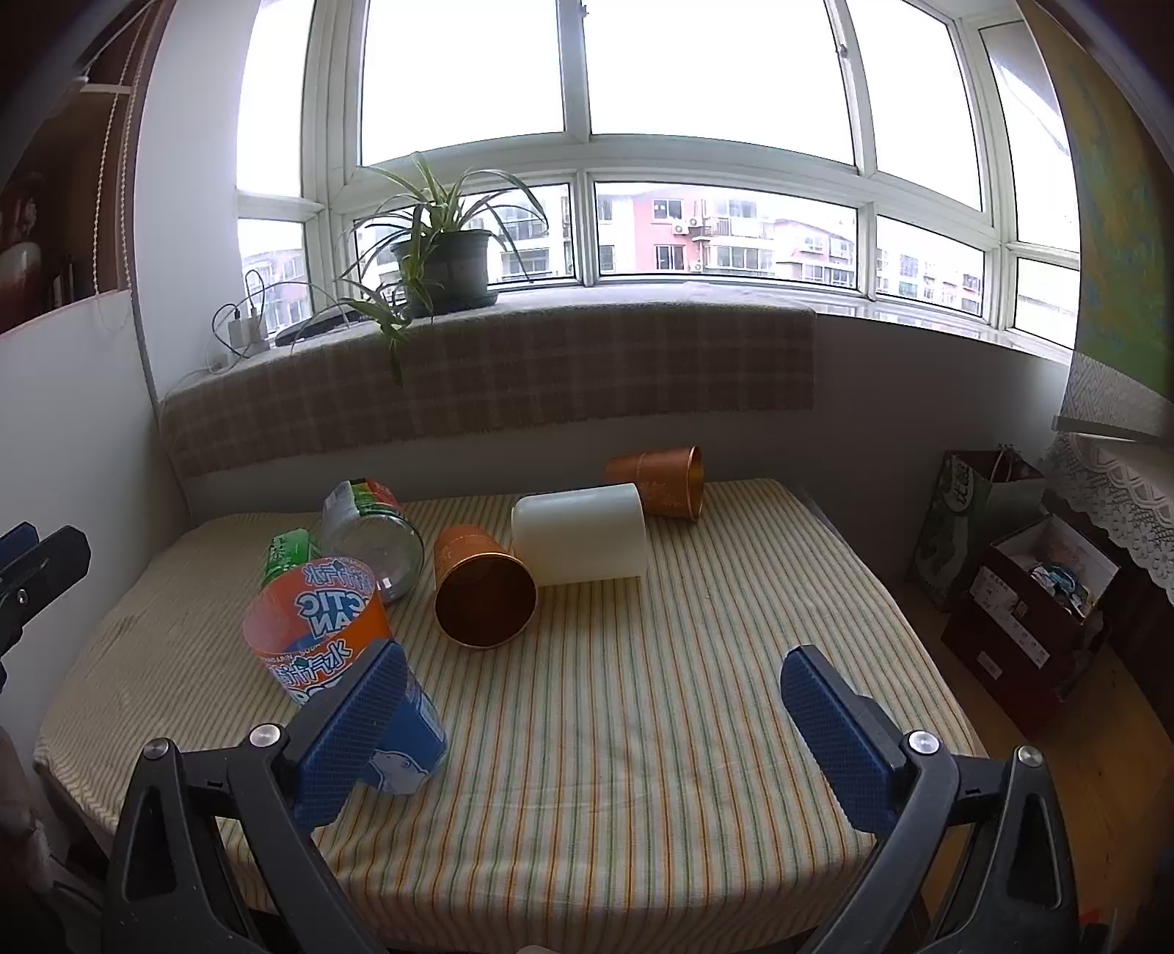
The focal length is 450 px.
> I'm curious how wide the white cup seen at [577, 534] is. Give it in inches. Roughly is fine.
approx. 3 inches
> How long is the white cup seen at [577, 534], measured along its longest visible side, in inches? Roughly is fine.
approx. 4 inches
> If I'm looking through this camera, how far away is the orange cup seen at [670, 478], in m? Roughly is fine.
approx. 0.41 metres
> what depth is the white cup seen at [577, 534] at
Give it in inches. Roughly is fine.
approx. 13 inches
